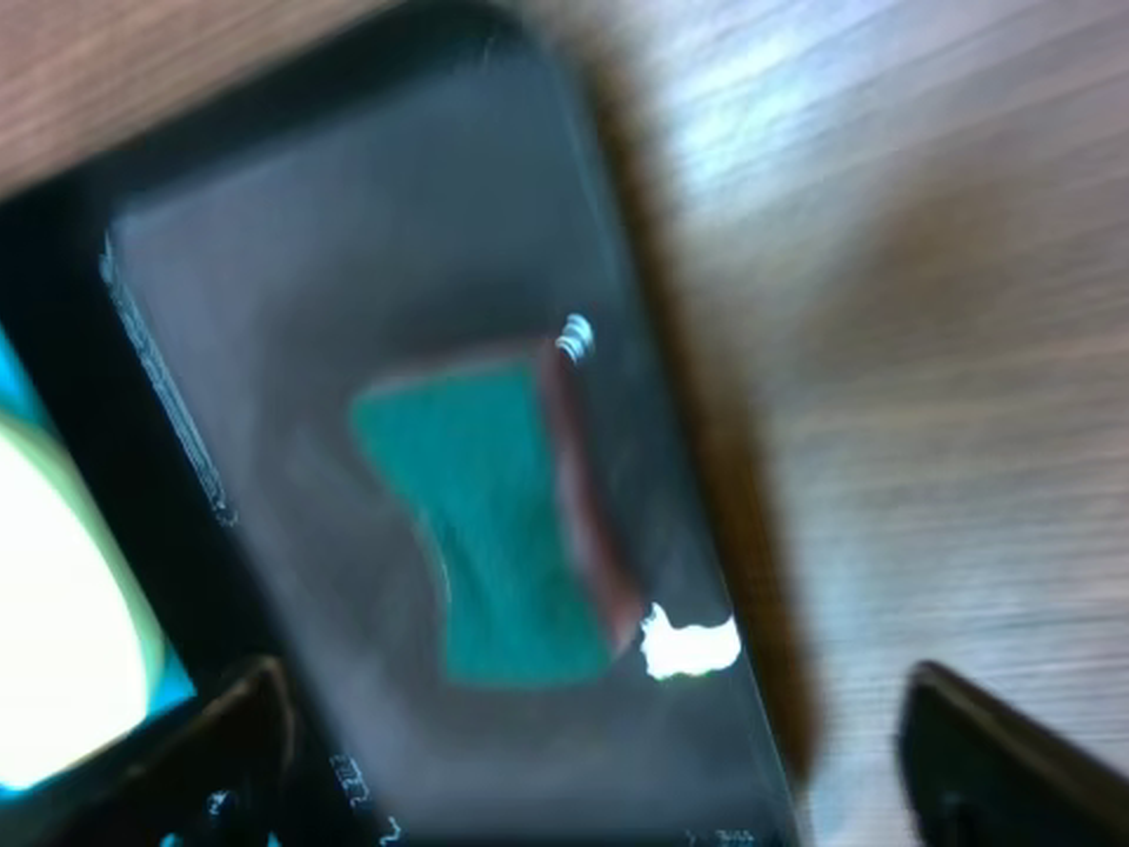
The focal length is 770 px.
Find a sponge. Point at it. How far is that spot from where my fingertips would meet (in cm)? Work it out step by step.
Where the fingertips would meet: at (589, 701), depth ≈ 9.5 cm
Sponge: at (464, 424), depth ≈ 21.1 cm
Ahead = object depth − fingertip depth = 21.1 − 9.5 = 11.6 cm
Right of the fingertips ≈ -3.5 cm
Down from the fingertips ≈ -3.4 cm
Distance = √(ahead² + right² + down²) = √(11.6² + (-3.5)² + (-3.4)²) = 12.6 cm
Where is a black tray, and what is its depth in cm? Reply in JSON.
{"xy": [353, 224], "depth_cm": 21.6}
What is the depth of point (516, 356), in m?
0.215
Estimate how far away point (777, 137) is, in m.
0.178
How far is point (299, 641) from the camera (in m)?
0.283
